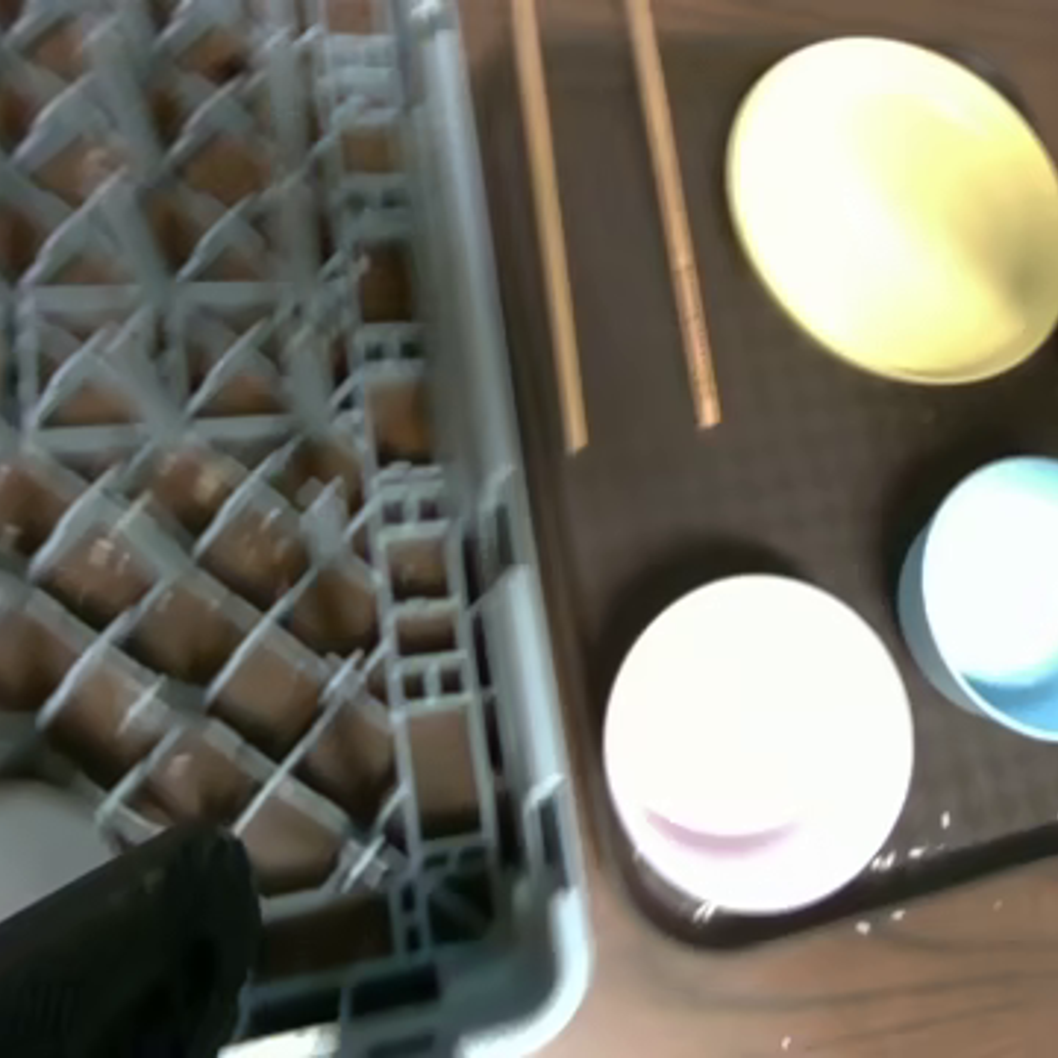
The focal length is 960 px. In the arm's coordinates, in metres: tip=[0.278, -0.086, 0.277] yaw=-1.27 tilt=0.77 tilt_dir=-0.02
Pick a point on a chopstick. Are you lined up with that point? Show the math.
Chopstick: pixel (677, 195)
Spot straight below the gripper: (430, 808)
Gap right in the image ~ 0.091 m
Gap up in the image ~ 0.272 m
Image right, in the arm's axes = (cos(yaw), sin(yaw)) = (cos(-1.27), sin(-1.27)) = (0.296, -0.955)
Image up, in the arm's axes = (-sin(yaw), cos(yaw)) = (0.955, 0.296)
Move = gap right * image right + gap up * image up = 0.091 * (0.296, -0.955) + 0.272 * (0.955, 0.296) = (0.287, -0.006) m
New position = tip + move = (0.278, -0.086) + (0.287, -0.006) = (0.565, -0.092) m
Length of the move = sqrt(0.287**2 + (-0.006)**2) = 0.287 m
Lined up (within 0.02 m)? 0.287 >= 0.02, so no
